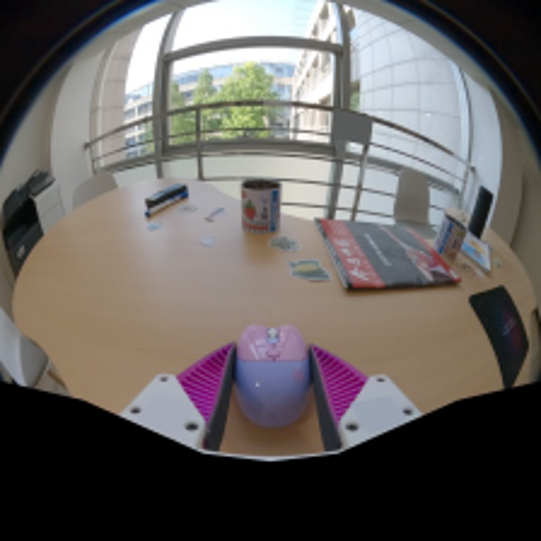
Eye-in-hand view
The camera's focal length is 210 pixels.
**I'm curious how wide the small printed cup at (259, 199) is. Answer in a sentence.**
It measures about 0.063 metres.

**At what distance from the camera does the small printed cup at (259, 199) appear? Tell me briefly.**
Roughly 0.340 metres.

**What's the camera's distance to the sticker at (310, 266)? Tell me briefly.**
About 0.310 metres.

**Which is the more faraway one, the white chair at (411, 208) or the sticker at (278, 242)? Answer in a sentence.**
I think the white chair.

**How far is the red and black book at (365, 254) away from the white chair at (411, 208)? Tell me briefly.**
Close to 1.248 metres.

